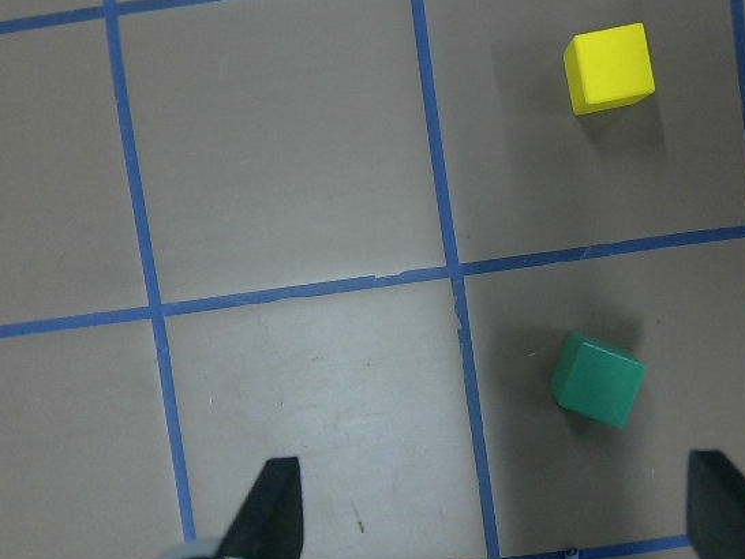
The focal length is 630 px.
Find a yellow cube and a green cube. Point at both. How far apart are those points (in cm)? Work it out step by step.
Yellow cube: pixel (609, 67), depth: about 43.9 cm
Green cube: pixel (599, 379), depth: about 44.6 cm
Difference in the image plane: about 21.8 cm
Depth difference = 44.6 - 43.9 = 0.7 cm
Straight-line distance = sqrt(difference in the image plane^2 + depth difference^2) = sqrt(21.8^2 + 0.7^2) = 21.8 cm
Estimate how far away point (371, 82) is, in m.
0.49
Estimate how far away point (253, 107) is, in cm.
49.3
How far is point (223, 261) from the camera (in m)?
0.50
